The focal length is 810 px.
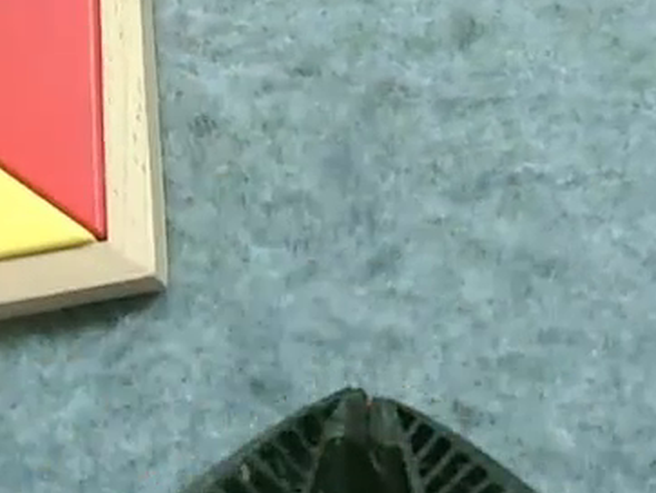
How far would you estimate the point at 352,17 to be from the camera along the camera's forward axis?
0.193m

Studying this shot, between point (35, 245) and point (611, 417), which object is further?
point (35, 245)

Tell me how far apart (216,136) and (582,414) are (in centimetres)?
9.9

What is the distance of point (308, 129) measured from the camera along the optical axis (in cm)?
18.3

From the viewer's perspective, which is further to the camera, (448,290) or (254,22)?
(254,22)

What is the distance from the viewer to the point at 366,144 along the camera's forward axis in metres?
0.180

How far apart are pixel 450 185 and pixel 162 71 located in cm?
7.3

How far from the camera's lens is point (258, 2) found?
19.9 cm

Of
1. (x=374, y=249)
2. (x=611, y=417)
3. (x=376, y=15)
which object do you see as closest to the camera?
(x=611, y=417)

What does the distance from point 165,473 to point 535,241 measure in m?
0.086

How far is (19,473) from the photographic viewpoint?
164mm

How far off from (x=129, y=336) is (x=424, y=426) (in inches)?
3.10

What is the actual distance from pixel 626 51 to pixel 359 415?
11.0cm

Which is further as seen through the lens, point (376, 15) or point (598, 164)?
point (376, 15)

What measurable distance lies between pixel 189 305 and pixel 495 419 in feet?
0.218

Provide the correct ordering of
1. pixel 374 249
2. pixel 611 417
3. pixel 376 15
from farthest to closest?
pixel 376 15
pixel 374 249
pixel 611 417

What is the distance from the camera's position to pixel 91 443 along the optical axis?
0.164 m

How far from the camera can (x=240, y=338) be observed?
0.168 meters

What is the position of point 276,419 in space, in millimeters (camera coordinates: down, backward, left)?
(34, -160, 10)

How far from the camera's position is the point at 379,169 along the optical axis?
0.580 feet

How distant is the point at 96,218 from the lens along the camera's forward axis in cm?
17.2

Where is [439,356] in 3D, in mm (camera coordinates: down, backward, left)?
(22, -159, -22)

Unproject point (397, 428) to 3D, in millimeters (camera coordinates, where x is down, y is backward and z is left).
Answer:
(26, -115, -10)
